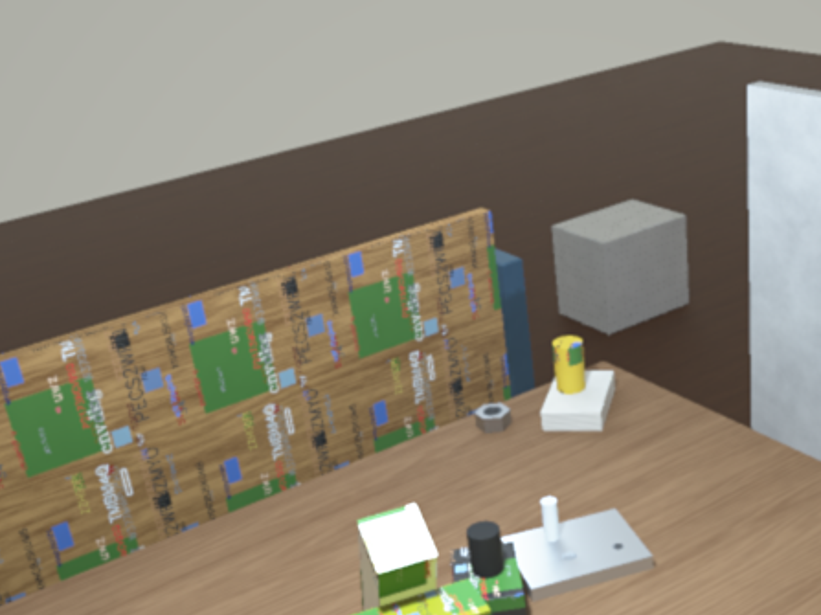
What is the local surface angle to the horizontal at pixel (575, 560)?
Approx. 4 degrees
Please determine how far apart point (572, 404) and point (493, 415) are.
Approx. 3.2 in
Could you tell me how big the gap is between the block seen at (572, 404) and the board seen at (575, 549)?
Approx. 6.7 in
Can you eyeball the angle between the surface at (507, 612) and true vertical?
Approx. 0 degrees
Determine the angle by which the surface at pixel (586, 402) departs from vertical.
Approx. 89 degrees
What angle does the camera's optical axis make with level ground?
Approx. 21 degrees
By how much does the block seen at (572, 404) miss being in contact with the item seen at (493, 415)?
Approx. 1.4 in
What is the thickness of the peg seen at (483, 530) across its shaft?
Approx. 1.0 in
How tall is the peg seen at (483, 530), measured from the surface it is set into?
Approx. 1.4 in
